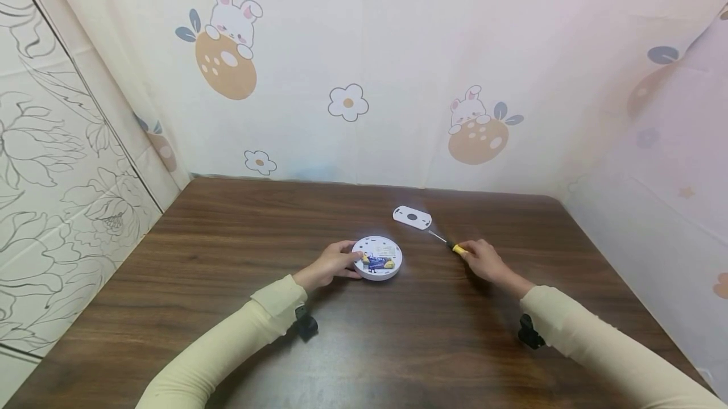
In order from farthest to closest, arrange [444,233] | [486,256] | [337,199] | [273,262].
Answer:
1. [337,199]
2. [444,233]
3. [273,262]
4. [486,256]

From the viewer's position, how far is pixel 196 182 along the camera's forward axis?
28.35 inches

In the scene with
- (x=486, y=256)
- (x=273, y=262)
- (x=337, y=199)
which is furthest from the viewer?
(x=337, y=199)

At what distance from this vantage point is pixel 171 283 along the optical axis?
1.590 feet

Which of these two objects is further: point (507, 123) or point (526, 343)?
point (507, 123)

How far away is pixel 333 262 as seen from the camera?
439 millimetres

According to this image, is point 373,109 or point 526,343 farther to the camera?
point 373,109

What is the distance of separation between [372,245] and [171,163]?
0.509 meters

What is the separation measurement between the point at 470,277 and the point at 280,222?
0.428m

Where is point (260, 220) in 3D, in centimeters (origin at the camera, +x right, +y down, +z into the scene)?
(-21.9, 4.0, 62.1)

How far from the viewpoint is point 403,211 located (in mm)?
654

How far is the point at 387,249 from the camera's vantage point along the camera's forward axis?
0.521m

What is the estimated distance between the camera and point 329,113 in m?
0.585

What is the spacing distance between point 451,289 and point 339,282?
0.213m

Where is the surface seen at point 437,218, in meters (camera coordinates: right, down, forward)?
(0.200, 0.036, 0.644)

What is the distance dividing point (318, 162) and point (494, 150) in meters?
0.428

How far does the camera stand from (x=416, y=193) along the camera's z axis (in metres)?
0.707

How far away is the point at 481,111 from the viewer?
57.6 cm

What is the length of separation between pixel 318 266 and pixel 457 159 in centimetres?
45.9

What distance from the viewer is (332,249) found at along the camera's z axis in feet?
1.556

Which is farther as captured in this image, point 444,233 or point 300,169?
point 300,169

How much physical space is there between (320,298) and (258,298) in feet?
0.435

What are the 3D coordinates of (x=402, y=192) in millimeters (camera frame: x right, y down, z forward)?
(127, -40, 708)
